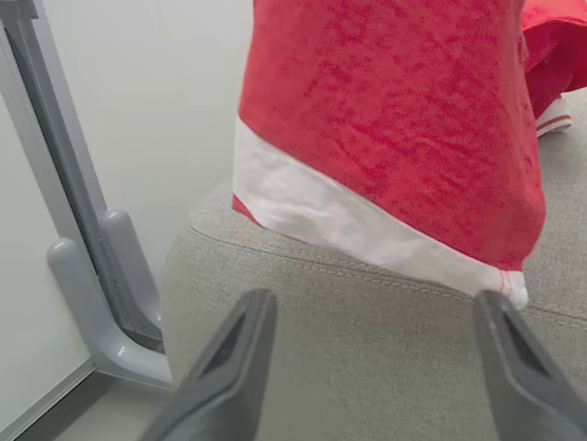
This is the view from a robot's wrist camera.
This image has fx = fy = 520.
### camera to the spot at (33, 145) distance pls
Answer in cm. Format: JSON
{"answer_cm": 61.7}

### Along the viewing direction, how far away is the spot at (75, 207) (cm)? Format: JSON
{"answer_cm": 68.2}

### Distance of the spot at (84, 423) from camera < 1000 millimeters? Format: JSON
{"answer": true}

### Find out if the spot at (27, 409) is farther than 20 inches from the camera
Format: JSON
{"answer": true}

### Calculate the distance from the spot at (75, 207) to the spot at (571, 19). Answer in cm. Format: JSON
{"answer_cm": 58.3}

